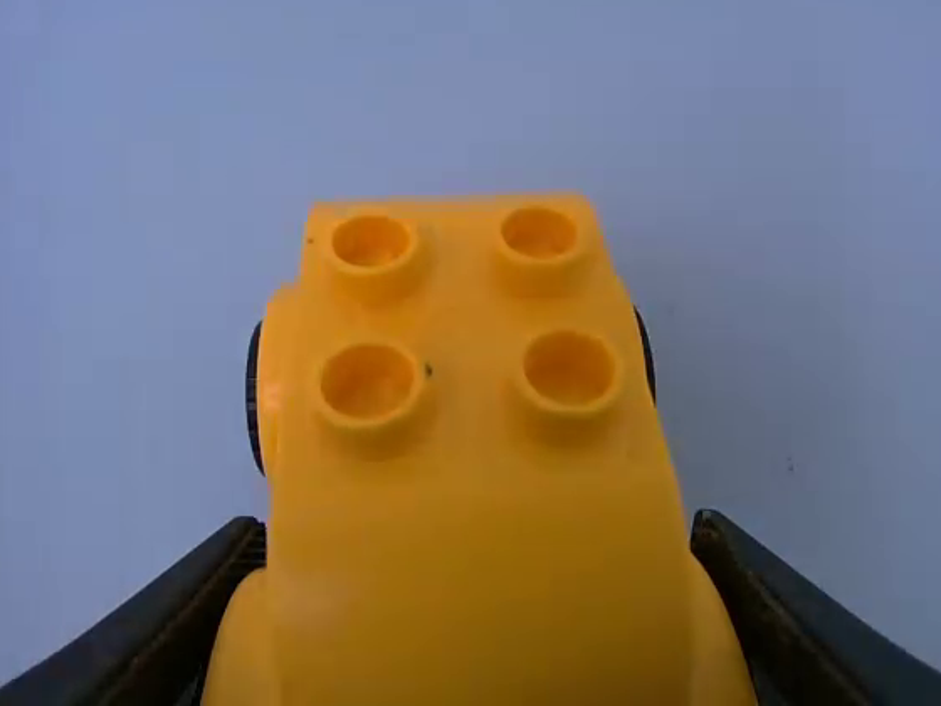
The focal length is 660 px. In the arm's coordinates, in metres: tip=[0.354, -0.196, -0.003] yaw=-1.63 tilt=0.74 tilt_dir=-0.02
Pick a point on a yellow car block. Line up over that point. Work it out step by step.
Yellow car block: pixel (469, 405)
Where the gripper would land: (475, 551)
Gap right in the image ≈ 0.000 m
Gap up in the image ≈ 0.016 m
Image right, in the arm's axes = (cos(yaw), sin(yaw)) = (cos(-1.63), sin(-1.63)) = (-0.059, -0.998)
Image up, in the arm's axes = (-sin(yaw), cos(yaw)) = (0.998, -0.059)
Move = gap right × image right + gap up × image up = 0.000 × (-0.059, -0.998) + 0.016 × (0.998, -0.059) = (0.016, -0.001) m
Goal = tip + move = (0.354, -0.196) + (0.016, -0.001) = (0.370, -0.197) m
Length of the move = √(0.016² + (-0.001)²) = 0.016 m
Lined up before moving (within 0.02 m)? 0.016 < 0.02, so yes
